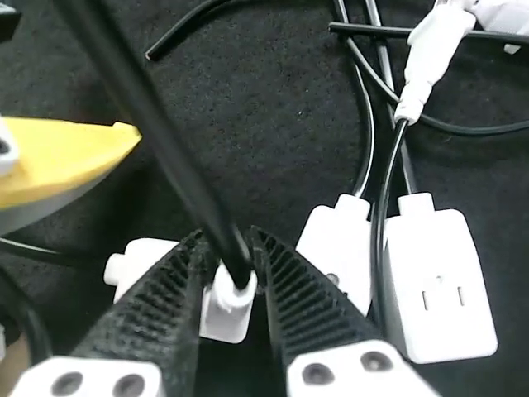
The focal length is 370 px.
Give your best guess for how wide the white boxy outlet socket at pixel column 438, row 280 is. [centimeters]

About 3.4 centimeters.

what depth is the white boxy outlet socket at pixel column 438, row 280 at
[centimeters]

13.5 centimeters from the camera.

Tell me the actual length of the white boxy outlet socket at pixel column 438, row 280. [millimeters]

Roughly 59 millimeters.

